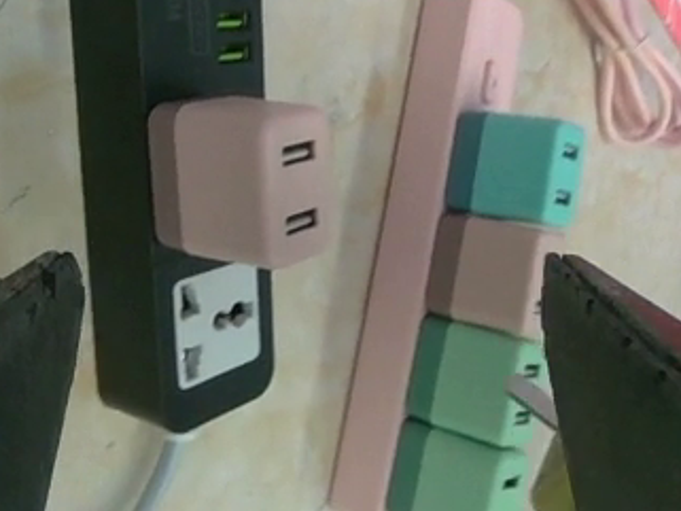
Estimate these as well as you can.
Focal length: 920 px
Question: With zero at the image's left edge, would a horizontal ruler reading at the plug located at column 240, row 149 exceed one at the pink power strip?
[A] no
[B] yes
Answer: A

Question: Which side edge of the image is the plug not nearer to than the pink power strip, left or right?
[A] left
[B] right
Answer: B

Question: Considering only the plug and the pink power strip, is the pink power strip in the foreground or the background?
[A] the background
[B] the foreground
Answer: A

